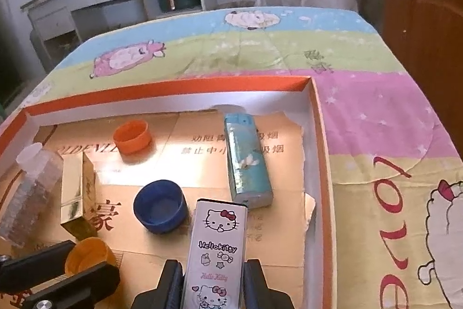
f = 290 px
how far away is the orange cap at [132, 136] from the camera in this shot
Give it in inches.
8.9 inches
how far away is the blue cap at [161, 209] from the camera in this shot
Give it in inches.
6.6 inches
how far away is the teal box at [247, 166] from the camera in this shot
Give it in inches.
6.7 inches
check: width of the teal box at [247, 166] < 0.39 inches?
no
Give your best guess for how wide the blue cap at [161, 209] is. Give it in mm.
30 millimetres
